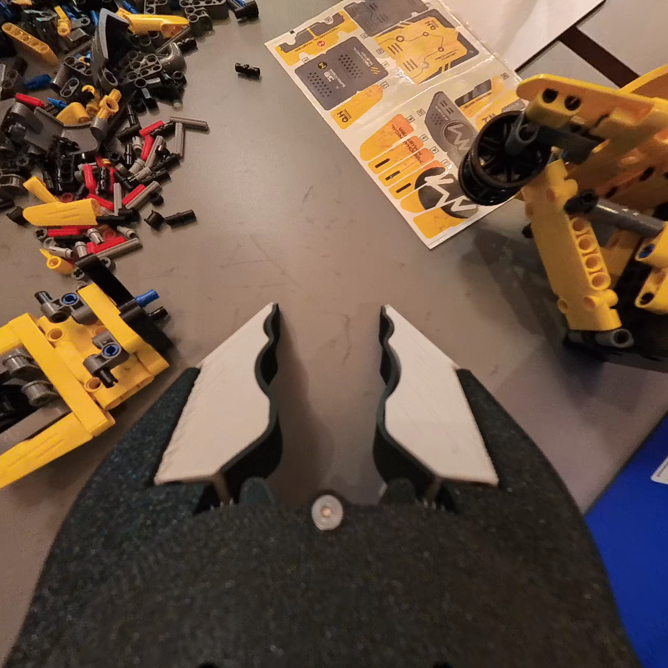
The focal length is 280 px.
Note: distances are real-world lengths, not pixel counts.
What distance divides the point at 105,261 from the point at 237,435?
15.0 centimetres

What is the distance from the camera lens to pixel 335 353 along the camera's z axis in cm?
15.0

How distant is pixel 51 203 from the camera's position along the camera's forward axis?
156mm

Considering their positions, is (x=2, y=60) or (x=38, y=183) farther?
(x=2, y=60)

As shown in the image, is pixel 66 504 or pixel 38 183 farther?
pixel 38 183

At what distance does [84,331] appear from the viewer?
13.6 cm

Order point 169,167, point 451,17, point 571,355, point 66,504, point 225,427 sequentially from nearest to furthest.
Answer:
point 225,427 < point 66,504 < point 571,355 < point 169,167 < point 451,17

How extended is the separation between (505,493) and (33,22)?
0.349 meters

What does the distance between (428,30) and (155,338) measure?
27.3 cm

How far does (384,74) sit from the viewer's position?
0.191m

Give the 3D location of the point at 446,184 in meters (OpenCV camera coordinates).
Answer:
(0.070, -0.092, 0.174)

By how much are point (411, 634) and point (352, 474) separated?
0.101 meters

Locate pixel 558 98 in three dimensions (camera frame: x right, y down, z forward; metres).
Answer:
(0.078, -0.082, 0.097)

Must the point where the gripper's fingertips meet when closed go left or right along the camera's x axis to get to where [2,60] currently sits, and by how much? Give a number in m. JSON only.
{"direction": "left", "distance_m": 0.227}

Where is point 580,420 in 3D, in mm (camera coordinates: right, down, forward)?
(126, 45, 144)

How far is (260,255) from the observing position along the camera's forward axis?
162mm

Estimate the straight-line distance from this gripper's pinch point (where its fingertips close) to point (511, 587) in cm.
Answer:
12.5

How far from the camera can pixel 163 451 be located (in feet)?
0.218

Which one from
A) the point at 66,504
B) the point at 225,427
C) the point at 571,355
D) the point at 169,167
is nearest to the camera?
the point at 225,427

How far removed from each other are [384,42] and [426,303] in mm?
193

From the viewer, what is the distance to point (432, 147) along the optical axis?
17.9 cm

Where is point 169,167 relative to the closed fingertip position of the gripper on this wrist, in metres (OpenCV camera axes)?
(-0.102, -0.089, 0.021)

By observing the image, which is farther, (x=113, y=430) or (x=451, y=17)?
(x=451, y=17)

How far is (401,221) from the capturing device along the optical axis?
16.9cm

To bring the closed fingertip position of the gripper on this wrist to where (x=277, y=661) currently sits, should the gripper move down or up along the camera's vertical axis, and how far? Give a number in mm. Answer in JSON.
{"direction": "down", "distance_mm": 58}

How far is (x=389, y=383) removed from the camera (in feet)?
0.330

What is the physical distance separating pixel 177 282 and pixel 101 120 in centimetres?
10.7
